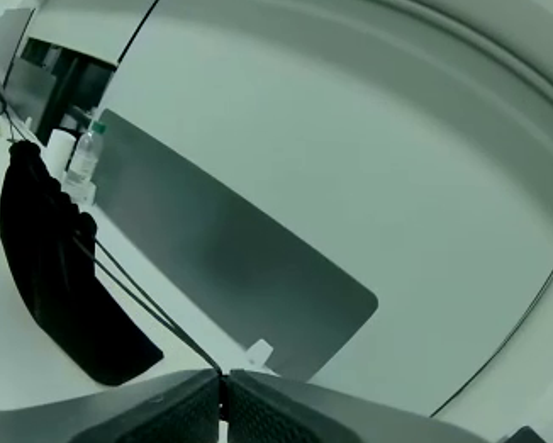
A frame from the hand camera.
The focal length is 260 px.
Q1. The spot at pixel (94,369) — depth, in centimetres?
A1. Approximately 23.6 centimetres.

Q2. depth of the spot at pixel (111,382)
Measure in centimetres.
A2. It's roughly 24.0 centimetres from the lens.

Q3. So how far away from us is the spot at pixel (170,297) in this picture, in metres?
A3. 0.482 metres, roughly.

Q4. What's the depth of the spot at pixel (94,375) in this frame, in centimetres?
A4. I'd say 23.2 centimetres.

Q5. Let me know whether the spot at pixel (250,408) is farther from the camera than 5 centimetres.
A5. yes

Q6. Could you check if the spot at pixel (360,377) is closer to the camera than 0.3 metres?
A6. no

